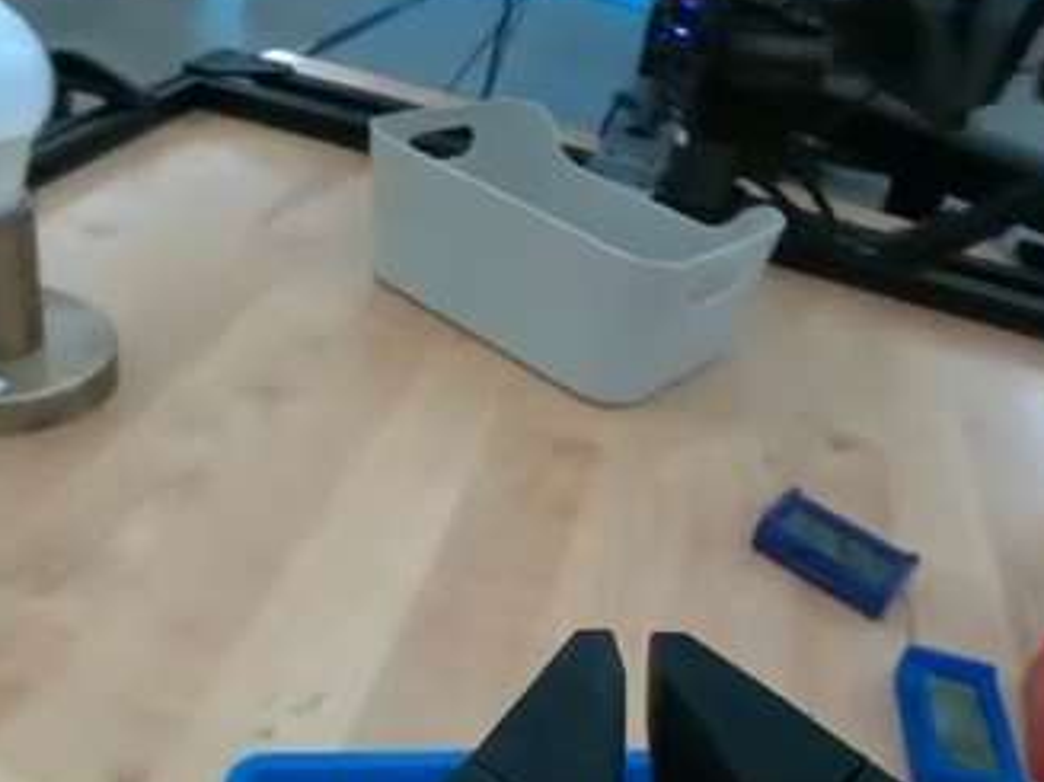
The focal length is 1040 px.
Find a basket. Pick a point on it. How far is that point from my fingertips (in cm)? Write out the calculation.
Where the fingertips would meet: pixel (630, 668), depth ~ 11.0 cm
Basket: pixel (601, 285), depth ~ 47.8 cm
Forward = object depth - fingertip depth = 47.8 - 11.0 = 36.8 cm
Right of the fingertips ~ 2.1 cm
Down from the fingertips ~ -11.2 cm
Distance = sqrt(forward**2 + right**2 + down**2) = sqrt(36.8**2 + 2.1**2 + (-11.2)**2) = 38.5 cm
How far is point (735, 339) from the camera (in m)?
0.605
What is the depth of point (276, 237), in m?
0.598
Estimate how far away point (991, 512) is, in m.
0.512
